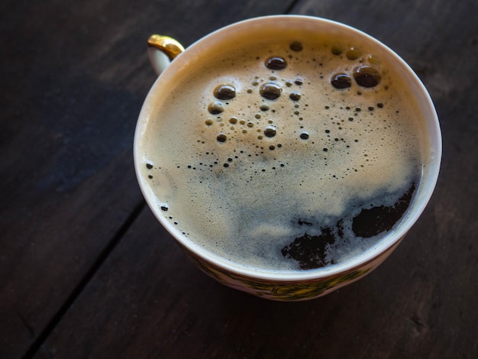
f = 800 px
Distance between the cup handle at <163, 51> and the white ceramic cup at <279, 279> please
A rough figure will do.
~3 inches.

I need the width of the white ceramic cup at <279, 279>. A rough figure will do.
~3 inches.

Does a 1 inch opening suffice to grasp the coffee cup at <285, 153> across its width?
No.

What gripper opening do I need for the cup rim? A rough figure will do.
~3 inches.

